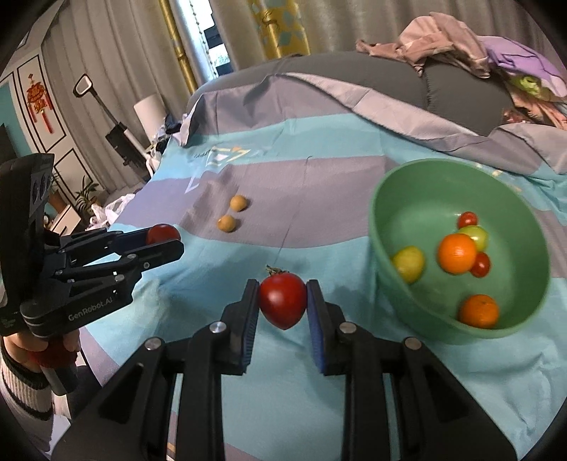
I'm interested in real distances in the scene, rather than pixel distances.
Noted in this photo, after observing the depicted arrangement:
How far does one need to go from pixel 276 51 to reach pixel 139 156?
1.086 metres

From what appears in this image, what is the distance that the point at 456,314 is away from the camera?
15.0cm

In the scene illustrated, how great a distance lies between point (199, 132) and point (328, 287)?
0.669m

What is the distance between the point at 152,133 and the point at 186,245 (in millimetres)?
1113

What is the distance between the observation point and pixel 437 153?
0.322m

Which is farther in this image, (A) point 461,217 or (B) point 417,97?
(B) point 417,97

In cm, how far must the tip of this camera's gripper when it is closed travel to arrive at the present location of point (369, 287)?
9.2

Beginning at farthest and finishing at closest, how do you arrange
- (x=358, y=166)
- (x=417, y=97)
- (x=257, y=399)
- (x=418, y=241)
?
1. (x=417, y=97)
2. (x=358, y=166)
3. (x=418, y=241)
4. (x=257, y=399)

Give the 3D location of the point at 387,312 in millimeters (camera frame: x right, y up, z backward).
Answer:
(95, -74, -175)

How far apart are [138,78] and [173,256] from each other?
59.90 inches

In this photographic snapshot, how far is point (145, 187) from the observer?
1.746 feet

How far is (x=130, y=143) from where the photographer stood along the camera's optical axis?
42.25 inches

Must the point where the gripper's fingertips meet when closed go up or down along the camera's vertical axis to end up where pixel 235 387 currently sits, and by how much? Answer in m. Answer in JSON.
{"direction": "down", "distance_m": 0.102}

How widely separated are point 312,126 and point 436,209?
0.373 metres

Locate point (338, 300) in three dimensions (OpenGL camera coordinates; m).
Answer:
(0.048, -0.061, -0.183)

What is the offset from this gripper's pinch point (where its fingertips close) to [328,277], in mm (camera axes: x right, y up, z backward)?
(42, -8, -80)

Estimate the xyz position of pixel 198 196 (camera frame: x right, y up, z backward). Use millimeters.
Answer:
(-150, 63, -355)

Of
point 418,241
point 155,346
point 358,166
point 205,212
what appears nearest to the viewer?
point 155,346

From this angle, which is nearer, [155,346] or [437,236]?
[155,346]

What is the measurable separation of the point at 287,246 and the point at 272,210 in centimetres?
7.7

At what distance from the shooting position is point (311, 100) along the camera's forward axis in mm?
483

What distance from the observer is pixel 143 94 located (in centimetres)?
98.4

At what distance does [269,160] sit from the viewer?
381mm

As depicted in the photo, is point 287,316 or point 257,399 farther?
point 257,399

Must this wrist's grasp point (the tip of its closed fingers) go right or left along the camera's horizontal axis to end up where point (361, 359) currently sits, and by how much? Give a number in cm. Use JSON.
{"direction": "right", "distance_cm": 2.3}

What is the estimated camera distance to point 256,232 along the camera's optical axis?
30.4 centimetres

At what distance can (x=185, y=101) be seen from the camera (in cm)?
104.8
